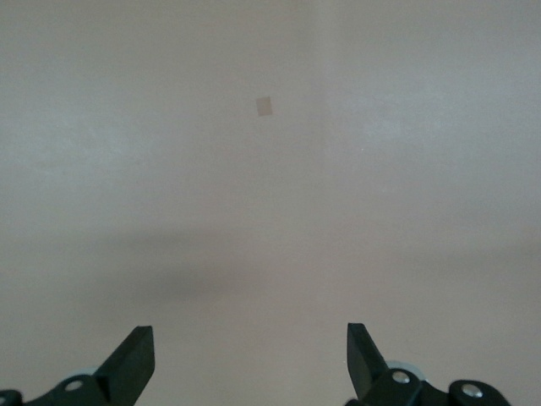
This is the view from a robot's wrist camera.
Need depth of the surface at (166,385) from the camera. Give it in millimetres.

607 millimeters

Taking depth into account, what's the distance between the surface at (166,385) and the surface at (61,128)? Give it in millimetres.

496 millimeters

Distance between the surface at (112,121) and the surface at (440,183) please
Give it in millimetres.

561 millimeters

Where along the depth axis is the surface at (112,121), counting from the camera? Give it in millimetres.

546 millimeters

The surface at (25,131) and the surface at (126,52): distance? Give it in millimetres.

220 millimeters

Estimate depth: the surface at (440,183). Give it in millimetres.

549 millimeters

